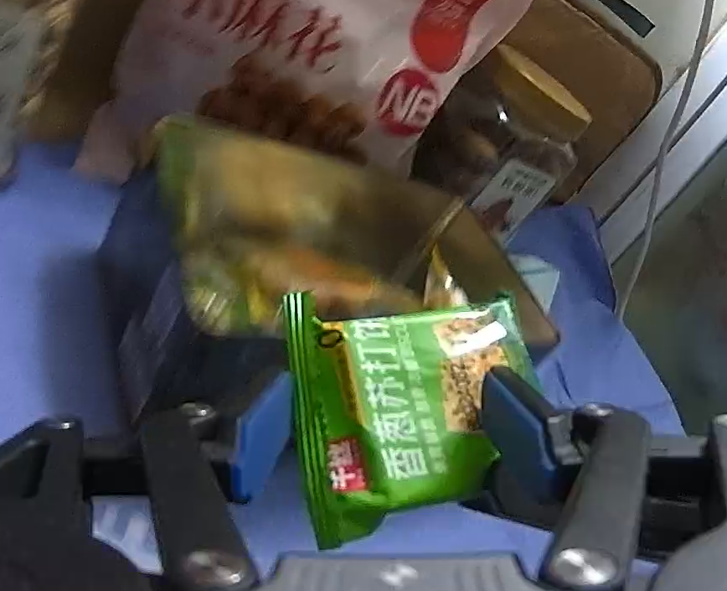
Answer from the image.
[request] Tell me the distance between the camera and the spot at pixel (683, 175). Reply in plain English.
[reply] Seen from the camera, the spot at pixel (683, 175) lies at a depth of 60.5 cm.
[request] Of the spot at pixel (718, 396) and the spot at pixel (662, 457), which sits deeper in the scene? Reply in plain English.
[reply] Of the pair the spot at pixel (718, 396) and the spot at pixel (662, 457), the one farther out is the spot at pixel (718, 396).
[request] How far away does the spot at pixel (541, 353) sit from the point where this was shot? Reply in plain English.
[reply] The depth of the spot at pixel (541, 353) is 30.9 cm.
